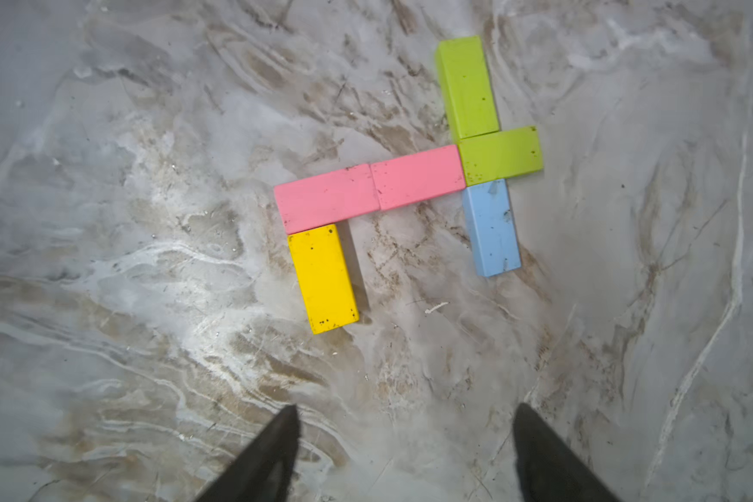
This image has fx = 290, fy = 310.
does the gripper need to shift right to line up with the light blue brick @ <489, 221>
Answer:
Yes.
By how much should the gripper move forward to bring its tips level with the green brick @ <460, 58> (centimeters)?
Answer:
Still 17 cm.
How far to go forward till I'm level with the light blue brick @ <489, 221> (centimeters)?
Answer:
The light blue brick @ <489, 221> is 13 cm ahead.
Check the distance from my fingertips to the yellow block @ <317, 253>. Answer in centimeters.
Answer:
I estimate 12 cm.
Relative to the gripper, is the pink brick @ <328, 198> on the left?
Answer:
Yes.
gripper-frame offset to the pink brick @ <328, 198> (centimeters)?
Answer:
Using the gripper's own axes, the move from the fingertips to the pink brick @ <328, 198> is 5 cm left, 4 cm up and 11 cm forward.
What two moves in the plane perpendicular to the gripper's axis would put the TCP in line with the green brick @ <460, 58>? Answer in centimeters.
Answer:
The alignment correction needed for the green brick @ <460, 58> in the gripper's own frame is 3 cm right and 11 cm up.
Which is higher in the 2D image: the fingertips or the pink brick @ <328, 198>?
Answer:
The pink brick @ <328, 198> is higher in the 2D image.
